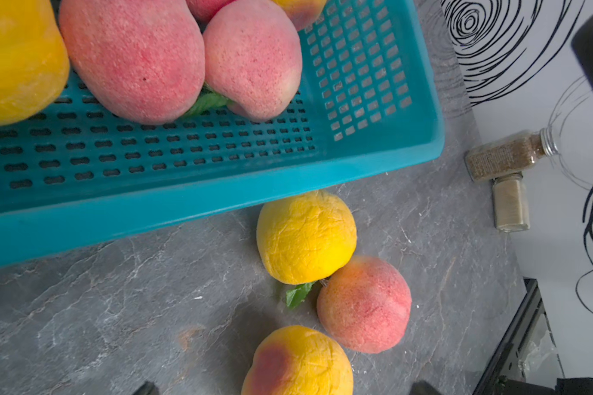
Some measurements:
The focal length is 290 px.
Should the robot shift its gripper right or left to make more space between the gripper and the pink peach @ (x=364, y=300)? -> left
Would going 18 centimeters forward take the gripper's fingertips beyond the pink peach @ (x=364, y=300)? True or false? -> True.
